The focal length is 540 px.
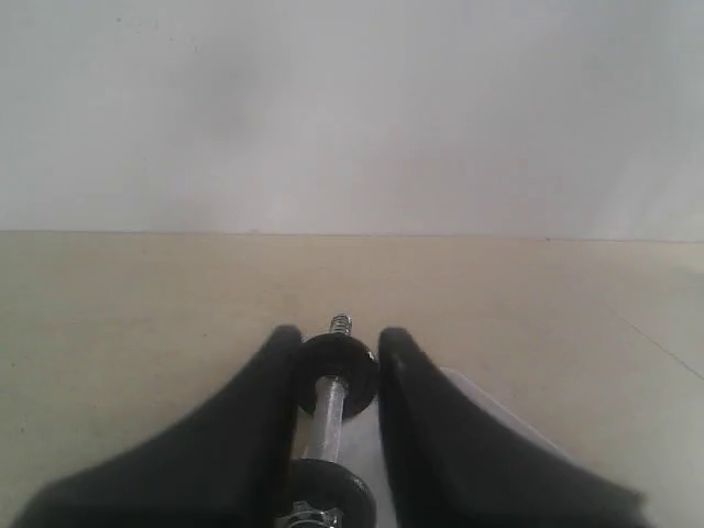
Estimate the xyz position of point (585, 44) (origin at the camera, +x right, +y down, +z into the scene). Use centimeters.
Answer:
(39.3, -32.5, 91.3)

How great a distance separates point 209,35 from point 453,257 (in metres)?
0.564

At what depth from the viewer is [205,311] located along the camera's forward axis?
658 millimetres

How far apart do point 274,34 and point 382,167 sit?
0.282 metres

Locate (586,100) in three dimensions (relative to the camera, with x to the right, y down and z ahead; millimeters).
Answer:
(426, -250, 983)

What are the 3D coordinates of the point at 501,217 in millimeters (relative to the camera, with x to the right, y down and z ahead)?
(298, -44, 1072)

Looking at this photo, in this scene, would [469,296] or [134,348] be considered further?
[469,296]

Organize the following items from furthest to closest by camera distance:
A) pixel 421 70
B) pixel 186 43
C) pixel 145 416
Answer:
pixel 421 70 > pixel 186 43 > pixel 145 416

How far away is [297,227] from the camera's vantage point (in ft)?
2.862

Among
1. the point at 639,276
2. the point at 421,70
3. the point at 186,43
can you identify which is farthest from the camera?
the point at 639,276

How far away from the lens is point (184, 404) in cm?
52.3

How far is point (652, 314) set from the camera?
99.5 centimetres

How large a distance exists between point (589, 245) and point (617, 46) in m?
0.459

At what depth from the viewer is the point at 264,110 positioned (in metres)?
0.730

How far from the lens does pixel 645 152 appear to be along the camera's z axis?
1.124 m

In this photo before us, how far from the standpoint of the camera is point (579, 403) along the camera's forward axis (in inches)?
27.37

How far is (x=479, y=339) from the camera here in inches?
30.10

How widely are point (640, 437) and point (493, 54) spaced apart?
57.3 cm

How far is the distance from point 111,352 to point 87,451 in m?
0.124

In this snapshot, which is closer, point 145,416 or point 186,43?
point 145,416

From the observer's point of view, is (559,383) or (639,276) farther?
(639,276)

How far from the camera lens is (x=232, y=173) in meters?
0.765

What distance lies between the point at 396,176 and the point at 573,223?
0.494 metres
